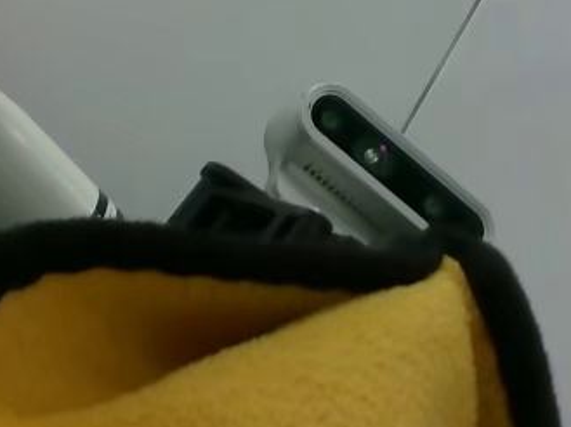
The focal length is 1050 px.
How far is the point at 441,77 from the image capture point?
75.4 cm

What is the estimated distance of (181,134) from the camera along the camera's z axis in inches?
27.89

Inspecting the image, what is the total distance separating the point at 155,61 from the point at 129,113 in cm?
3.9

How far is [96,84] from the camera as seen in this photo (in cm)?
69.3

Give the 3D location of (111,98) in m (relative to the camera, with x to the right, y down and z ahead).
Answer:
(-0.114, -0.076, 0.696)

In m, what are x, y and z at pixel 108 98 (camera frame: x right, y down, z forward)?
(-0.116, -0.076, 0.695)

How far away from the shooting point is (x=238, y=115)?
0.718 metres

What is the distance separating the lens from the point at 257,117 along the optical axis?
2.366 feet

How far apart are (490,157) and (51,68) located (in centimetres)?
31.5

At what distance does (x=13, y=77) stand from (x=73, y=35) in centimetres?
4.7

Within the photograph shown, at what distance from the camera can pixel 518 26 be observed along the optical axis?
0.767 m

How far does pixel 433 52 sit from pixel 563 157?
5.04 inches

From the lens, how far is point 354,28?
73.7 centimetres

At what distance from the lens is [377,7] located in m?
0.741

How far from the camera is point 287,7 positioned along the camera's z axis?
725 mm

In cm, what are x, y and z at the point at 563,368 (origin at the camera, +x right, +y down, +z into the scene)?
(21.1, 11.8, 79.4)

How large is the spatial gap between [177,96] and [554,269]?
31.0 cm

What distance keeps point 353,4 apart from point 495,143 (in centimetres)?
14.5
